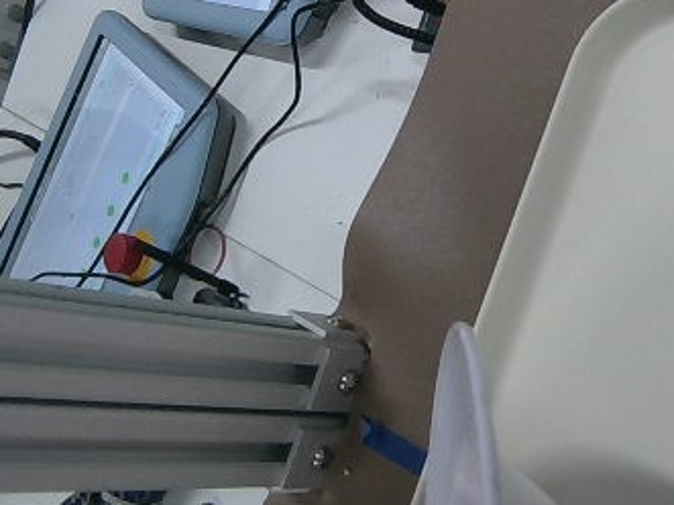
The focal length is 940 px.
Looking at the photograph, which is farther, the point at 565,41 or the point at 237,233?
the point at 237,233

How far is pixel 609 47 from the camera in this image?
1.055ft

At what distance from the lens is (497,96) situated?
1.193 feet

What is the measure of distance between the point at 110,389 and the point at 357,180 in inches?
10.97

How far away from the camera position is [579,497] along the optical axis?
1.019ft

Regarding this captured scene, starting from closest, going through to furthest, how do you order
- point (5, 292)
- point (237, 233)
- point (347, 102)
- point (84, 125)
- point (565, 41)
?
point (5, 292), point (565, 41), point (347, 102), point (237, 233), point (84, 125)

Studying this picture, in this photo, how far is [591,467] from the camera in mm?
309

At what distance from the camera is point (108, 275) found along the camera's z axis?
0.693m

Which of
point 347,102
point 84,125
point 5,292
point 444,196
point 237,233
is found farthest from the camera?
point 84,125

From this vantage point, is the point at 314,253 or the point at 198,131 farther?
the point at 198,131

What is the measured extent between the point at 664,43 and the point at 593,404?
125 mm

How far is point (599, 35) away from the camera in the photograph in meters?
0.319

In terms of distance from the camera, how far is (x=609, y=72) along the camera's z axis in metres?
0.323

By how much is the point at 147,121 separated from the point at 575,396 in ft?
1.549

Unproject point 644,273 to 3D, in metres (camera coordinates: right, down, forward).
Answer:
(0.101, 0.007, 0.304)

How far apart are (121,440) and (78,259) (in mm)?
437

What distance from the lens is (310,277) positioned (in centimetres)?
59.1

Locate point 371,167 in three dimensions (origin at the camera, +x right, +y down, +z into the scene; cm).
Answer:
(2.1, -5.1, 56.7)

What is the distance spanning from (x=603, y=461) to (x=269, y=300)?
338 millimetres

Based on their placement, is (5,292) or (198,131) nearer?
(5,292)

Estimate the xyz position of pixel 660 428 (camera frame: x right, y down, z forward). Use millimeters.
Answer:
(101, 55, 293)

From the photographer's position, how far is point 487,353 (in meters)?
0.340

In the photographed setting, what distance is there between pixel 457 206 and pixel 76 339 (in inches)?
5.82
